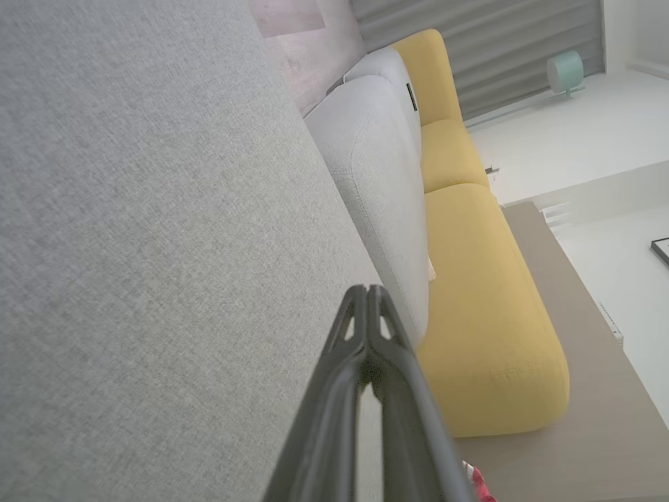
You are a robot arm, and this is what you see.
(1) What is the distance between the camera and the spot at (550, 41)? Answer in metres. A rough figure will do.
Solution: I'd say 3.04 m.
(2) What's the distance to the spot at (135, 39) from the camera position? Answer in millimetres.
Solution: It's roughly 188 mm from the lens.
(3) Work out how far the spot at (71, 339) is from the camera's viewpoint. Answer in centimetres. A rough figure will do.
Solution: The depth is 12 cm.
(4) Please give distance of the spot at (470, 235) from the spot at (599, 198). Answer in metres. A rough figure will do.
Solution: 1.12 m
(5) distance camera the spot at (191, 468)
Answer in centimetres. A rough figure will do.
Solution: Approximately 15 cm.
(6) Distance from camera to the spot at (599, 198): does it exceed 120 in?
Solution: no
